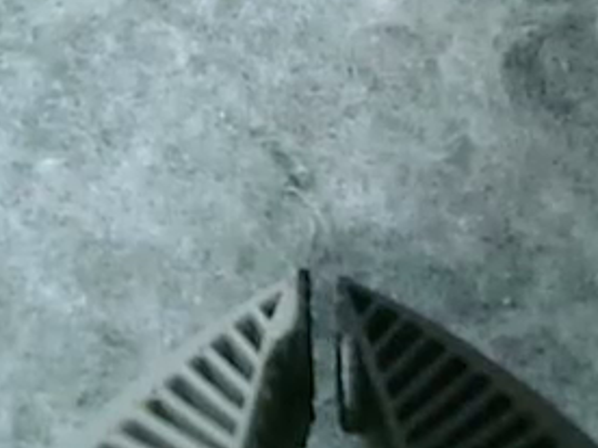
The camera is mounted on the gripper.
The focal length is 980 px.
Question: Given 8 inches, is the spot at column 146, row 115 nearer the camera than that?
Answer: yes

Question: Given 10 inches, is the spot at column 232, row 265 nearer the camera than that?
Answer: yes

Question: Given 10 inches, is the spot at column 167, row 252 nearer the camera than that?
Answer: yes

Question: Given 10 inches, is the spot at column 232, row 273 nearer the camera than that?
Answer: yes

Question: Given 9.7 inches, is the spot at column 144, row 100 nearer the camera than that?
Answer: yes

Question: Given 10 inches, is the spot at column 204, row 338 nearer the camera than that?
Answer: yes

